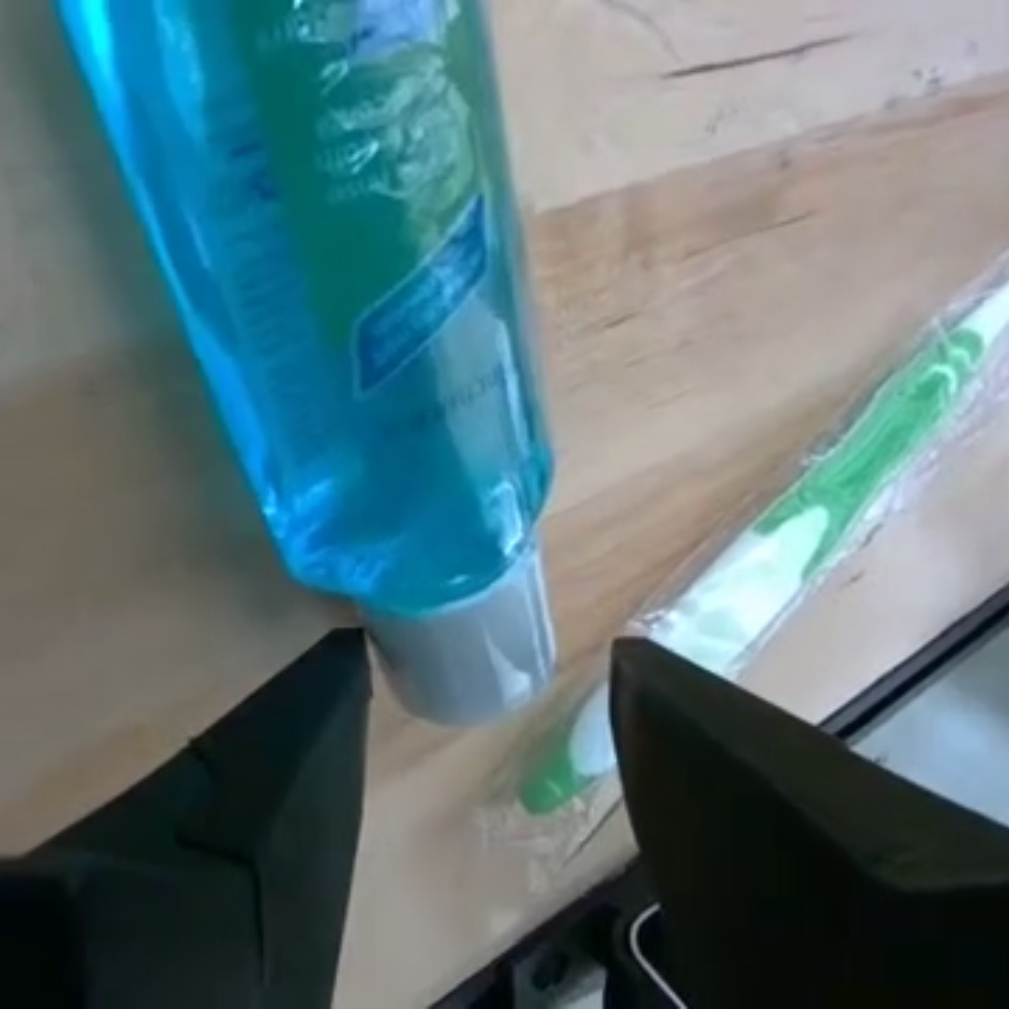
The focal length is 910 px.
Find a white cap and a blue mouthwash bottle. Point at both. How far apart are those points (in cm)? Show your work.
White cap: at (466, 648), depth ≈ 10.0 cm
Blue mouthwash bottle: at (298, 110), depth ≈ 6.7 cm
Gap in the image plane ≈ 4.7 cm
Depth gap = 10.0 − 6.7 = 3.3 cm
Total distance = √(gap in the image plane² + depth gap²) = √(4.7² + 3.3²) = 5.7 cm
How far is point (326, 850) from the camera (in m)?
0.080
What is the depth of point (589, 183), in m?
0.111
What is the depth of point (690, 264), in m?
0.126
